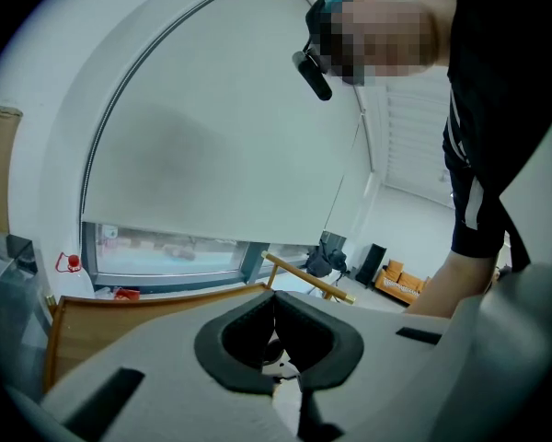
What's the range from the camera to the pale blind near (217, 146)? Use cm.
about 46.4 cm
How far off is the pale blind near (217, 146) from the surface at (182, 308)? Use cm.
about 53.8 cm
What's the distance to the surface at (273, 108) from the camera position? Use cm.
about 57.4 cm
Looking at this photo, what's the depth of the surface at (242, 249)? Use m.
about 0.993 m
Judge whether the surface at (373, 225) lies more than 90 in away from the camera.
yes
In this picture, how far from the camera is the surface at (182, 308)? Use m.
about 0.283 m
